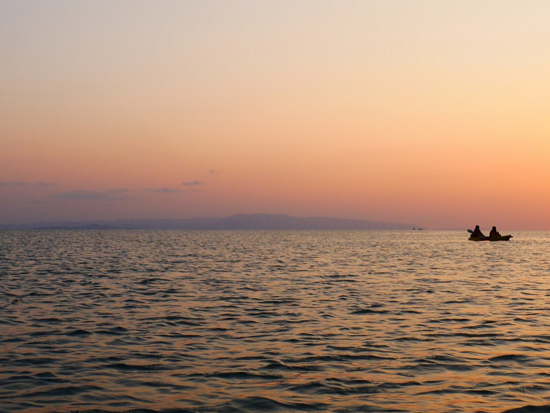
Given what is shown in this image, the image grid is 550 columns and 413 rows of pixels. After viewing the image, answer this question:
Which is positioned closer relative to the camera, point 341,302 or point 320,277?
point 341,302

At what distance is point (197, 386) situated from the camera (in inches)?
474

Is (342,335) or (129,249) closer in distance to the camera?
(342,335)

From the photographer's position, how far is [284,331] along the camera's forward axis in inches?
708

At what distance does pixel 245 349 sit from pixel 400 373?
3.92m

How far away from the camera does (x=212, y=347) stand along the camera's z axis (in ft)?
51.4

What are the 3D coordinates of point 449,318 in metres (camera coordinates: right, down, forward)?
(5.03, 3.21, 20.09)

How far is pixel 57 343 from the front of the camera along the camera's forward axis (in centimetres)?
1617

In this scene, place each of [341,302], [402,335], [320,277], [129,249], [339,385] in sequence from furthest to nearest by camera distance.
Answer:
[129,249], [320,277], [341,302], [402,335], [339,385]

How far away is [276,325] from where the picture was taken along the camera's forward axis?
18991mm

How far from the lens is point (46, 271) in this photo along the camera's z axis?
4122 cm

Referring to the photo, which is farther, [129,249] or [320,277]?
[129,249]

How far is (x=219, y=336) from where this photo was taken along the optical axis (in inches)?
679

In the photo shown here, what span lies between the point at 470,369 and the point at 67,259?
4950cm

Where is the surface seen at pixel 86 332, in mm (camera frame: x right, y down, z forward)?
(-4523, 3061, 17638)

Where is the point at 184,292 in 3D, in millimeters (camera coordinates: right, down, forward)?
(-3489, 3417, 28386)

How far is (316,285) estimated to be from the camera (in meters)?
32.0

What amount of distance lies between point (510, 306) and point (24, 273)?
2677 centimetres

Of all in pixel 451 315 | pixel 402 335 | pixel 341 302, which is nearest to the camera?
pixel 402 335

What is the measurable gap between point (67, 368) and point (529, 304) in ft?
53.5

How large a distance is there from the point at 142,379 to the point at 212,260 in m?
44.2

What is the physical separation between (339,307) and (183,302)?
5.44m

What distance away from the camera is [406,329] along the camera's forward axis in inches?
708
